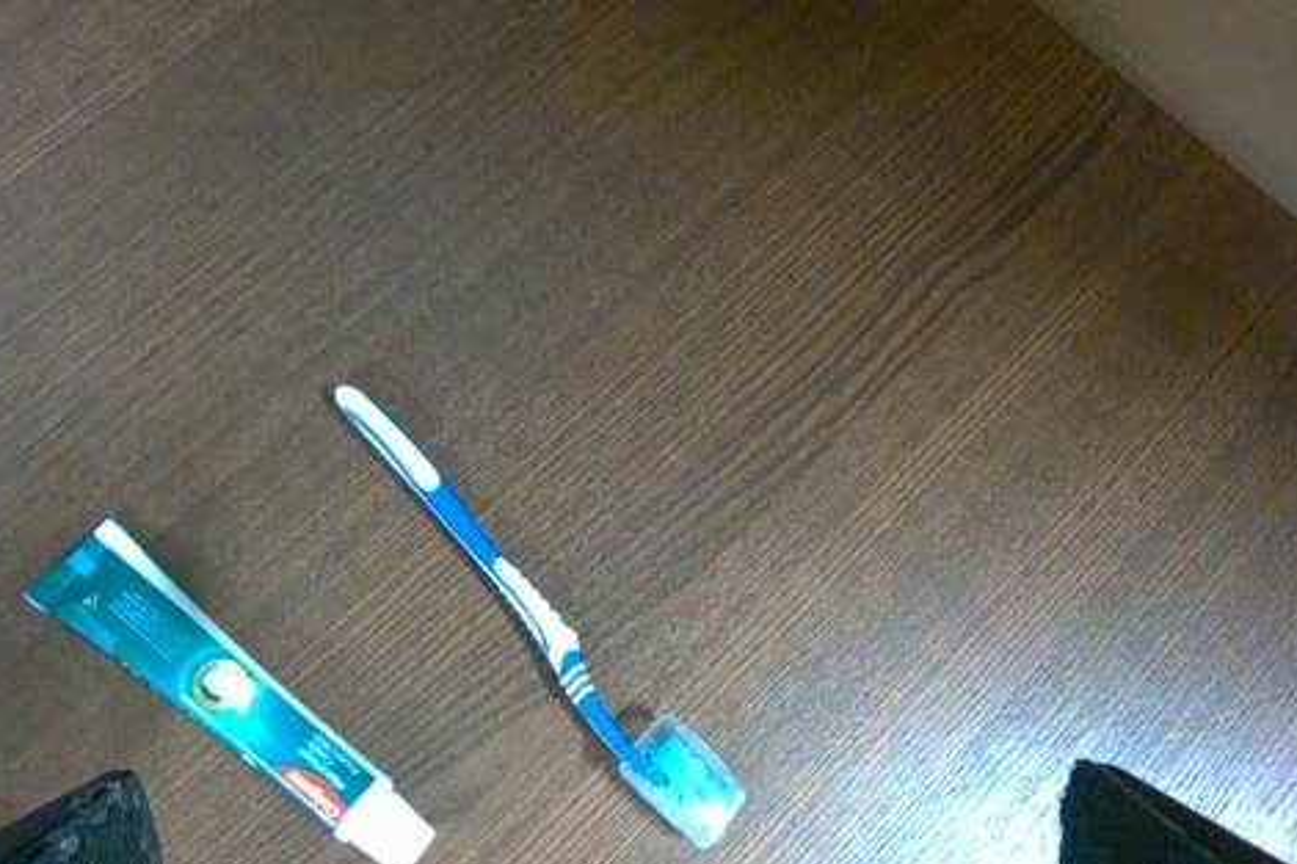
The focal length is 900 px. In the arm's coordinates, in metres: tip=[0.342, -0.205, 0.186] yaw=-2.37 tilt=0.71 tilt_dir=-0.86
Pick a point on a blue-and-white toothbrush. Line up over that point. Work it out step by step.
Blue-and-white toothbrush: pixel (680, 774)
Going straight down, the gripper lands at: (547, 773)
Offset right in the picture: about 0.040 m
Offset up in the picture: about 0.000 m
Picture right, in the arm's axes = (cos(yaw), sin(yaw)) = (cos(-2.37), sin(-2.37)) = (-0.717, -0.697)
Picture up, in the arm's axes = (-sin(yaw), cos(yaw)) = (0.697, -0.717)
Move = offset right * picture right + offset up * picture up = 0.040 * (-0.717, -0.697) + 0.000 * (0.697, -0.717) = (-0.029, -0.028) m
Goal = tip + move = (0.342, -0.205) + (-0.029, -0.028) = (0.313, -0.233) m
Length of the move = sqrt((-0.029)^2 + (-0.028)^2) = 0.040 m
Lined up before the move (within 0.02 m)? 0.040 >= 0.02, so no
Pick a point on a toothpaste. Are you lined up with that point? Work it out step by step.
Toothpaste: pixel (109, 592)
Going straight down, the gripper lands at: (547, 773)
Offset right in the picture: about -0.139 m
Offset up in the picture: about 0.053 m
Picture right, in the arm's axes = (cos(yaw), sin(yaw)) = (cos(-2.37), sin(-2.37)) = (-0.717, -0.697)
Picture up, in the arm's axes = (-sin(yaw), cos(yaw)) = (0.697, -0.717)
Move = offset right * picture right + offset up * picture up = -0.139 * (-0.717, -0.697) + 0.053 * (0.697, -0.717) = (0.137, 0.059) m
Goal = tip + move = (0.342, -0.205) + (0.137, 0.059) = (0.479, -0.146) m
Length of the move = sqrt(0.137^2 + 0.059^2) = 0.149 m
Lined up (within 0.02 m)? 0.149 >= 0.02, so no
